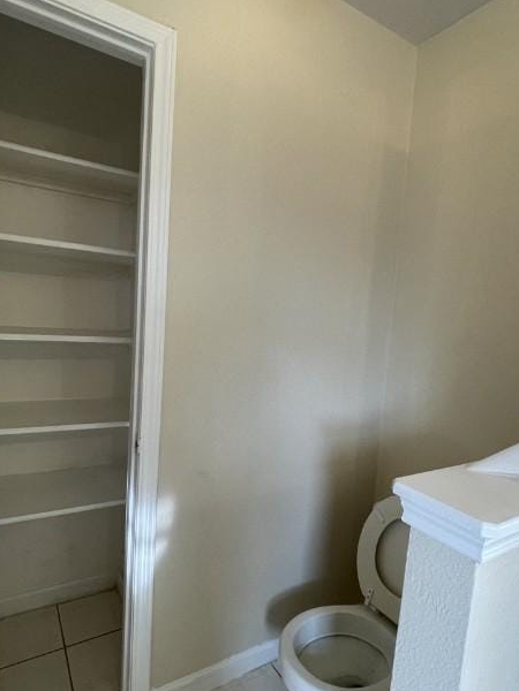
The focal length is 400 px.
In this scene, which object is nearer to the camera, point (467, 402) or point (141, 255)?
point (141, 255)

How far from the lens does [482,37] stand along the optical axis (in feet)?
4.79

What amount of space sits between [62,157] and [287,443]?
4.36 ft

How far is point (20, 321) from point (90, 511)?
0.95 metres

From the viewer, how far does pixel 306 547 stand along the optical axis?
1.63m

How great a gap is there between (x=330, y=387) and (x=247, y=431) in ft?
1.31

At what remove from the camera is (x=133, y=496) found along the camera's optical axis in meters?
1.26

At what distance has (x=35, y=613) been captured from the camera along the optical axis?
180 centimetres

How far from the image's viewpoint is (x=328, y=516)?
65.6 inches

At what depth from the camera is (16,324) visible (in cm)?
167

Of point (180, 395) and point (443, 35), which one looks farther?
point (443, 35)

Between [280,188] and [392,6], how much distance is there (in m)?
0.80

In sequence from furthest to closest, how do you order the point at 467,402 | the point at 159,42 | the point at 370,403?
1. the point at 370,403
2. the point at 467,402
3. the point at 159,42

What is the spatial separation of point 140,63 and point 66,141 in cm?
68

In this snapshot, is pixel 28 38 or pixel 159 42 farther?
pixel 28 38

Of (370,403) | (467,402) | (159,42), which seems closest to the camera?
(159,42)

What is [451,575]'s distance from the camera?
1.72 feet

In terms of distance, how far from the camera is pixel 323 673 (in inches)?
49.5

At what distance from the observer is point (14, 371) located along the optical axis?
1.68 metres

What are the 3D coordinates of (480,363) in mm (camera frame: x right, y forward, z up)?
(787, 1410, -66)

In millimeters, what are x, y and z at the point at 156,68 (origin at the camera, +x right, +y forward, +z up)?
(-291, 1178, 781)

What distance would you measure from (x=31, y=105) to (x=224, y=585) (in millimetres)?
2027

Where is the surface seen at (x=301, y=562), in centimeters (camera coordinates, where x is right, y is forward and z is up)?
(18, 162, -91)
